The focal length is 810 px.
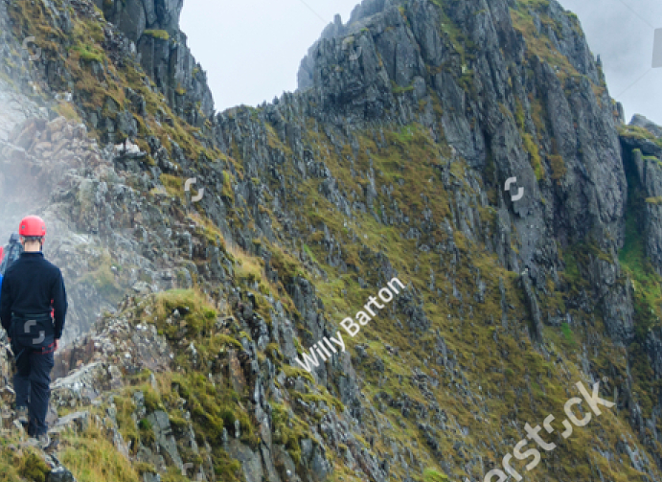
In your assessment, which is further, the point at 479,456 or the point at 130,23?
the point at 479,456

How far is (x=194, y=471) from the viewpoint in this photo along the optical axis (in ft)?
47.1

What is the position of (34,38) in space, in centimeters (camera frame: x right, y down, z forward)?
(-1279, -881, 3357)

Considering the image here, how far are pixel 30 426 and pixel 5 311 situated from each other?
5.37 feet

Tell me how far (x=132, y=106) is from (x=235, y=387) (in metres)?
23.9

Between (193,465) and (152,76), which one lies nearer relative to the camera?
(193,465)

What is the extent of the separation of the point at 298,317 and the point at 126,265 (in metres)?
22.0

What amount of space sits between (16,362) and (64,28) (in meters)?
31.8

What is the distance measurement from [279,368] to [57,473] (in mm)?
12648

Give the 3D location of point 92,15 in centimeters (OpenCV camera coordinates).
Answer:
(-1367, -1299, 4501)

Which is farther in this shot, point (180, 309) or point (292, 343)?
point (292, 343)

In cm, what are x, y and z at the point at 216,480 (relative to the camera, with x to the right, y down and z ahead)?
(-213, 443, 1496)

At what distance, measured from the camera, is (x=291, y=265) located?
49.1 meters

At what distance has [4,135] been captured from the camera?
76.0 feet

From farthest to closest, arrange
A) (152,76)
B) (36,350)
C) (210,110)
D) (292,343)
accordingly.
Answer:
1. (210,110)
2. (152,76)
3. (292,343)
4. (36,350)

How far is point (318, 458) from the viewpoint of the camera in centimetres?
1840

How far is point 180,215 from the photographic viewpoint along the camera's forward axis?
23.7 m

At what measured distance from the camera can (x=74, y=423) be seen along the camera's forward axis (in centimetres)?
1187

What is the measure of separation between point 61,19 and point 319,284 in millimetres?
42935

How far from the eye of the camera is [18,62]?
3011 cm

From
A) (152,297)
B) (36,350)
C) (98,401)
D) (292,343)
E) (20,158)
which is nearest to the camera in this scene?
(36,350)

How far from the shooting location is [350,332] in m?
41.6

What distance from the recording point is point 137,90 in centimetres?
4033
